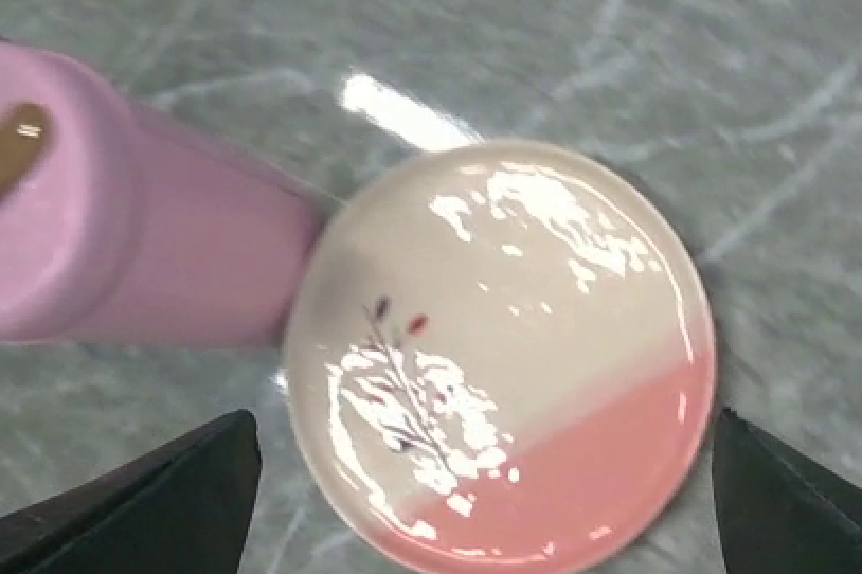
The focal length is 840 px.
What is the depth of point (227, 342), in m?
0.405
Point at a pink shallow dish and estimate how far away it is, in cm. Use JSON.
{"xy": [500, 333], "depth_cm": 39.7}
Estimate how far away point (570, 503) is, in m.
0.381
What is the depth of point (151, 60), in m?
0.469
